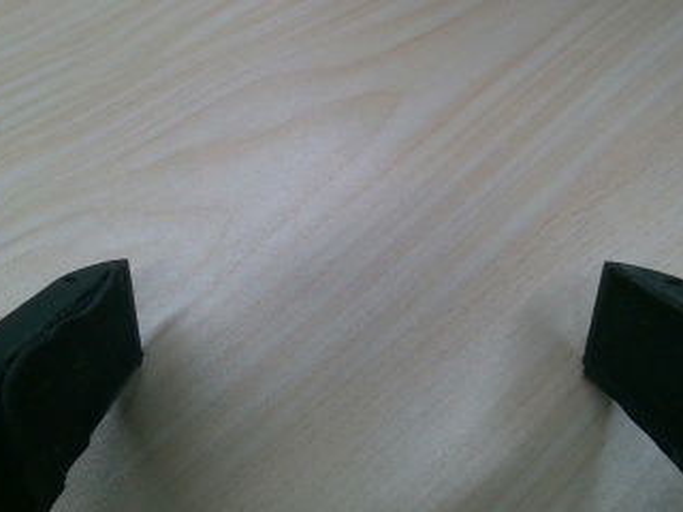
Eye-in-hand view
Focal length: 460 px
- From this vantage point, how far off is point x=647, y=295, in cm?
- Approx. 7.3 centimetres
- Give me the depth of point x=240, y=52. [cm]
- Approx. 13.6 centimetres
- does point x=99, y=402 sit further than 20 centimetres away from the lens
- Nope
